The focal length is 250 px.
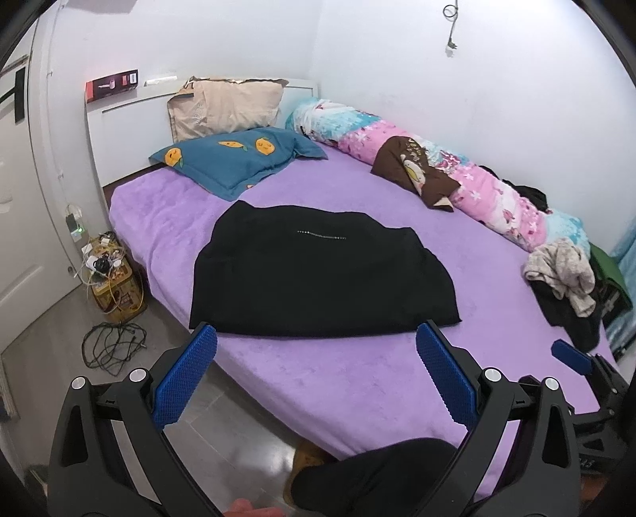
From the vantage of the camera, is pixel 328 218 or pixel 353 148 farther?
pixel 353 148

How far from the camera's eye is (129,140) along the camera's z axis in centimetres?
67.5

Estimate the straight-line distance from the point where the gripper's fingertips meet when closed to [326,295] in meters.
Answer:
0.333

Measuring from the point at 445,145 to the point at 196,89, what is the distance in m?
1.364

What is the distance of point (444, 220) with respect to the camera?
2.848 ft

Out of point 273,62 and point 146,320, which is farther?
point 273,62

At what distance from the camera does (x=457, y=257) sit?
27.38 inches

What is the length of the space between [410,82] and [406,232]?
1.170 m

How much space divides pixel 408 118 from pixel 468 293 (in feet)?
3.969

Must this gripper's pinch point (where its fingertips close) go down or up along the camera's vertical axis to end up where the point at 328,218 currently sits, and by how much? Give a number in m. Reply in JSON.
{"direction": "up", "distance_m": 0.143}

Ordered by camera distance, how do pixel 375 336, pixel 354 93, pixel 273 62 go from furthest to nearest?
pixel 354 93 > pixel 273 62 > pixel 375 336

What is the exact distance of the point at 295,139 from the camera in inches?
40.10

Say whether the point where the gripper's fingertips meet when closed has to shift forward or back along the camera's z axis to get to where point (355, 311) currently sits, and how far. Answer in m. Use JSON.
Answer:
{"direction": "forward", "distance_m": 0.314}

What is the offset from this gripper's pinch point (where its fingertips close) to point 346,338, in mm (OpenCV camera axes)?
(60, 109, 308)

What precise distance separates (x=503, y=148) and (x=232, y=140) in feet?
4.742

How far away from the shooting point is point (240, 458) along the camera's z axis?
1.797 ft

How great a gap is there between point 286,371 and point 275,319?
0.311ft

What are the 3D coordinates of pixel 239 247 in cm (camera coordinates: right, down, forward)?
(-15.7, -2.8, 50.7)

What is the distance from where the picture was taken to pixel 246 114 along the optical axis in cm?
98.8

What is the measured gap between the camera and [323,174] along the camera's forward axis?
3.190ft

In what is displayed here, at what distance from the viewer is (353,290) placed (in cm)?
47.5

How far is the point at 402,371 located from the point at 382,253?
0.874 ft

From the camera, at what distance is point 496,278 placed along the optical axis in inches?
25.39

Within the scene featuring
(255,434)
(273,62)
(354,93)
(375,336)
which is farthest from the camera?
(354,93)

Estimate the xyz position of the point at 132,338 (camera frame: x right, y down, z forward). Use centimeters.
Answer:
(-71.5, 30.7, 74.2)

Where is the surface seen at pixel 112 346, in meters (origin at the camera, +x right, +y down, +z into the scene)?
(-0.800, 0.341, 0.687)

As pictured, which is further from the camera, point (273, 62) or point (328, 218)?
point (273, 62)
